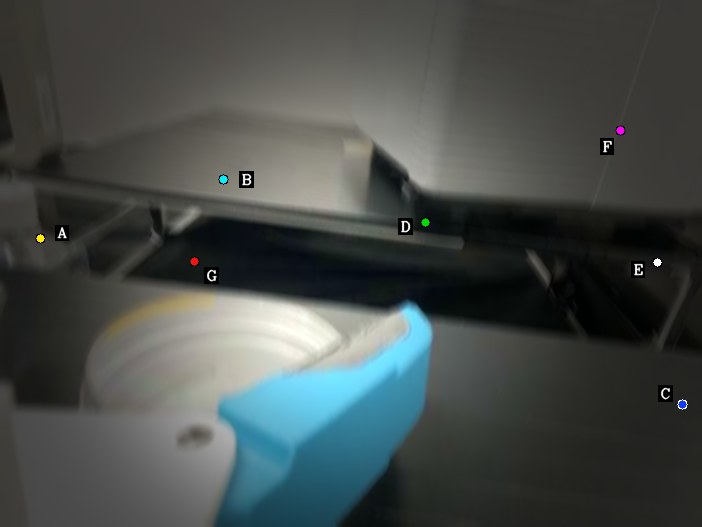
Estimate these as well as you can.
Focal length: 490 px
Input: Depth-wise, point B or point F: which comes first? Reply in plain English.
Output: Comparing point B with point F, the nearer to the camera is point F.
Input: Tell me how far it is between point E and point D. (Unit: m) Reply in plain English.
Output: distance from point E to point D is roughly 0.183 meters
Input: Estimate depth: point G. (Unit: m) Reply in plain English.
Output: The distance from the camera to point G comes out to 0.690 meters.
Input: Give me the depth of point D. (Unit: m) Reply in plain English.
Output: Measured from the camera, point D is 0.418 meters away.
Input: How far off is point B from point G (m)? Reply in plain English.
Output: The actual distance between point G and point B is close to 0.250 meters.
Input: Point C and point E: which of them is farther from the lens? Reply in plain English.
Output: Of the two, point C and point E, the farther is point E.
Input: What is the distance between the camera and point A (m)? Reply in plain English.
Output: Relative to the camera, point A sits at a depth of 0.374 meters.
